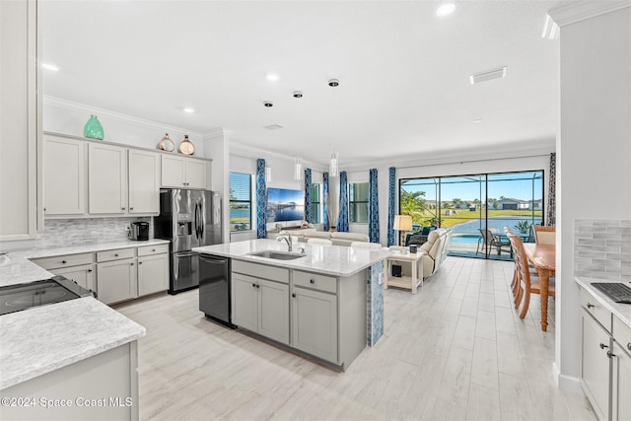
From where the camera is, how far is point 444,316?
3.47 metres

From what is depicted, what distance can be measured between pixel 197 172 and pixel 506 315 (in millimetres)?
5213

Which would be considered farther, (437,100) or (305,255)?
(437,100)

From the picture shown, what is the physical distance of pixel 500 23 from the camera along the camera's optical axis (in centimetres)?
206

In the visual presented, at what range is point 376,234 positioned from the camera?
852 centimetres

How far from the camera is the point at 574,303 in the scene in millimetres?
1967

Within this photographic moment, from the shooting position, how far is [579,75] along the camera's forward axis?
1938mm

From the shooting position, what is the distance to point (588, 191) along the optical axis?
1.93 metres

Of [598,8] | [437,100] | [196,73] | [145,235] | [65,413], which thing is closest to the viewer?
[65,413]

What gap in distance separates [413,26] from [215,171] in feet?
13.2

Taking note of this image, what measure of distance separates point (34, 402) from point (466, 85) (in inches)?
160

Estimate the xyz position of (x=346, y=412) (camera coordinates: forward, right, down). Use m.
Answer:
(1.85, 0.21, 1.39)

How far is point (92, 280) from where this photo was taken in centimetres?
345

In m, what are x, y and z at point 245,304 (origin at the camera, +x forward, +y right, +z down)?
(2.87, -0.75, 1.00)

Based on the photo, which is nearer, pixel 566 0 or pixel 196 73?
pixel 566 0

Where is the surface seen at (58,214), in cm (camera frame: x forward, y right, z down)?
(333, -317, 5)

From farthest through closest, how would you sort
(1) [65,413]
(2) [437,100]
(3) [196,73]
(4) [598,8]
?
1. (2) [437,100]
2. (3) [196,73]
3. (4) [598,8]
4. (1) [65,413]

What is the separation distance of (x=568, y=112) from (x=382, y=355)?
248 centimetres

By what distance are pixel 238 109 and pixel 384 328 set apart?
3.47 metres

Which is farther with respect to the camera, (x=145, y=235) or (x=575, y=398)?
(x=145, y=235)

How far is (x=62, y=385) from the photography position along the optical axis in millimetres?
978

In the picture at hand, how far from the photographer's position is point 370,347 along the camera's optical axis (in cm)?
269

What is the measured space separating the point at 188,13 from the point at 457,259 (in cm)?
747
